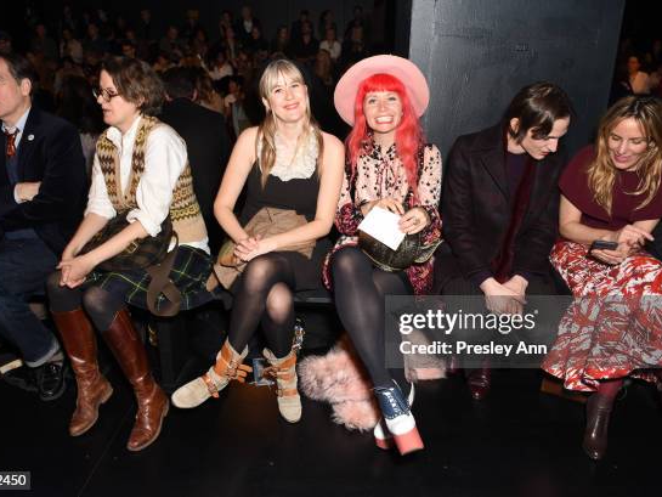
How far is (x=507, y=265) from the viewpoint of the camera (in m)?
2.61

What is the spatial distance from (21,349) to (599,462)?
2669 millimetres

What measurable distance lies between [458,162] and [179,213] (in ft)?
4.52

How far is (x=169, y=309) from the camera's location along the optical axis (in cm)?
236

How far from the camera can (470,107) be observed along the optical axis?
9.88 ft

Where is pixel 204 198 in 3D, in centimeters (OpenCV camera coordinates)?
(-75, -29, 310)

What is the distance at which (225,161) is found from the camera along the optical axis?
3.17 meters

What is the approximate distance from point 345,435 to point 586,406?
3.77ft

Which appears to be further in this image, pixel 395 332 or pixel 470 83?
pixel 470 83

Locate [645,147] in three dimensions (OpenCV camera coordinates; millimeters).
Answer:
(1425, -457, 2424)

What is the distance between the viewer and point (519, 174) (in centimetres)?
260

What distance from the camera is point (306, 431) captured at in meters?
2.41

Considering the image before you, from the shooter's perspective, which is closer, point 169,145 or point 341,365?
point 169,145

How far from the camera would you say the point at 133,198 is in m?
2.38

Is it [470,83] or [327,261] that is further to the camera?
[470,83]

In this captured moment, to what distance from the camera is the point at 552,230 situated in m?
2.62

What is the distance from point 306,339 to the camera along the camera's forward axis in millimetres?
3132

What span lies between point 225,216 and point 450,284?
43.9 inches

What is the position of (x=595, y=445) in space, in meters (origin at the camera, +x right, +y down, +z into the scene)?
(1.12, 0.83, 2.25)

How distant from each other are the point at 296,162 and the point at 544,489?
68.1 inches

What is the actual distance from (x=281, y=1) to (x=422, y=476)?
12153 mm
